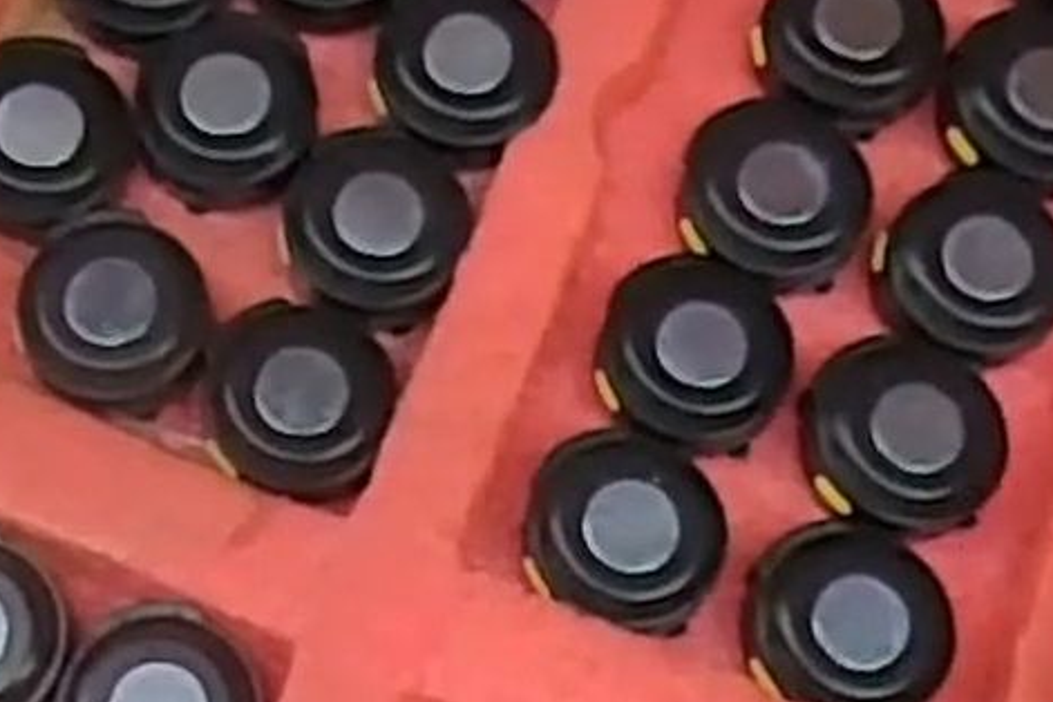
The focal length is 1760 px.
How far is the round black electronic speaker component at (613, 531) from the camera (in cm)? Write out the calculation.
Opposite edges: (522, 531), (726, 531)
True size ≈ 3.1 cm
Apparent size = 726 - 522 = 204 px
Depth = focal length · true size / apparent size = 1760 · 3.1 / 204 = 26.7 cm
